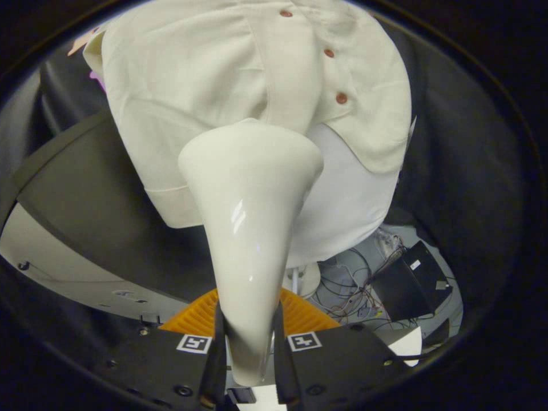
In the real scene, the garment steamer at (248, 228) and the dark curved panel at (110, 217) are separated by 15.5cm, point to point.
In the real scene, the spot at pixel (239, 315) and the smoother white form at (356, 200) are separated by 24.9cm, point to point.
In the real scene, the spot at pixel (256, 109) and the spot at pixel (124, 293) are separated by 31.0cm, point to point.
In the real scene, the spot at pixel (123, 291) and the spot at pixel (158, 86) are separated by 28.3cm, point to point.
